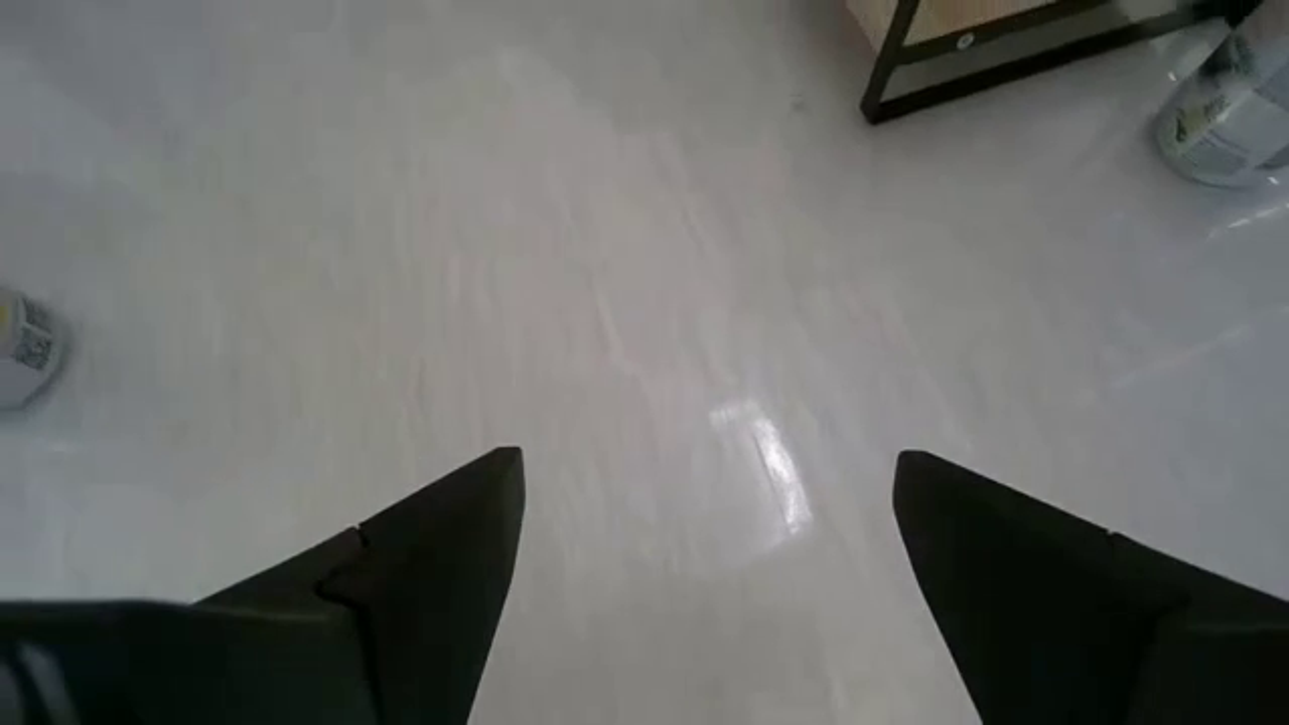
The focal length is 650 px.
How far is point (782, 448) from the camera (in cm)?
26.4
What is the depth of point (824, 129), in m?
0.322
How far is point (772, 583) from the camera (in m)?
0.244
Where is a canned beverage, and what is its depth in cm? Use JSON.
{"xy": [29, 325], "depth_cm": 26.9}
